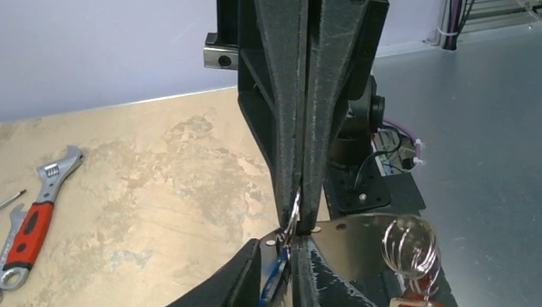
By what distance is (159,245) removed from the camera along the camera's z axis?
521 mm

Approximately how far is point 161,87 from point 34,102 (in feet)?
0.829

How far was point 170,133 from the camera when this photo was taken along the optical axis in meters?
0.688

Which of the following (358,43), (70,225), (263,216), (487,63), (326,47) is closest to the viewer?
(326,47)

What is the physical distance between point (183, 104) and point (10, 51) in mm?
319

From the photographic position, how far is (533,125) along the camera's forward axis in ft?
1.862

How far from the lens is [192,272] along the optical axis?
48.4 cm

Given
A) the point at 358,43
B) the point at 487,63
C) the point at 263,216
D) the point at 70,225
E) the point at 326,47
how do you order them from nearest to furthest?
the point at 326,47 < the point at 358,43 < the point at 263,216 < the point at 70,225 < the point at 487,63

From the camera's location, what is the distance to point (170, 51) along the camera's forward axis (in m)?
0.758

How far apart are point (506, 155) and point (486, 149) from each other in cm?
2.8

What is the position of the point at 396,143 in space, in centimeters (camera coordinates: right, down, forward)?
(18.7, -1.5, 57.4)

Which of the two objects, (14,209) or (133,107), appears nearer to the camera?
(14,209)

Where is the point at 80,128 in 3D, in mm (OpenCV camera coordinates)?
(-342, -44, 734)

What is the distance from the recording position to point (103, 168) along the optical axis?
0.647 metres

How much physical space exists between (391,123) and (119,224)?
1.415 feet

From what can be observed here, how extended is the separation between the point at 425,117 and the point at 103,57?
0.587 meters

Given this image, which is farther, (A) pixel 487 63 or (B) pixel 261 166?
(A) pixel 487 63

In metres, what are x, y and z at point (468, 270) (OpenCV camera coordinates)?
(0.226, 0.133, 0.422)

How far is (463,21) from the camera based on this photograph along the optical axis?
2.353 ft

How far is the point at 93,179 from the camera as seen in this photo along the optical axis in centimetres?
63.1

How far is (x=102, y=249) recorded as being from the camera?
53.0 centimetres

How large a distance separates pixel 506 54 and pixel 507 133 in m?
0.232
